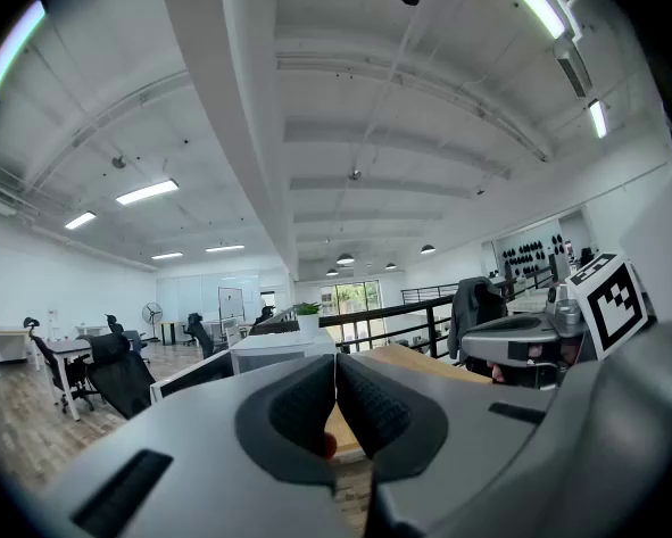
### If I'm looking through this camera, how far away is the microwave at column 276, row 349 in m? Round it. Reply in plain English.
Estimated at 0.7 m.

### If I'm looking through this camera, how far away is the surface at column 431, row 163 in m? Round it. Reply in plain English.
Estimated at 3.6 m.

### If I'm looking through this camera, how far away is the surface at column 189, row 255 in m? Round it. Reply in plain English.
Estimated at 5.5 m.

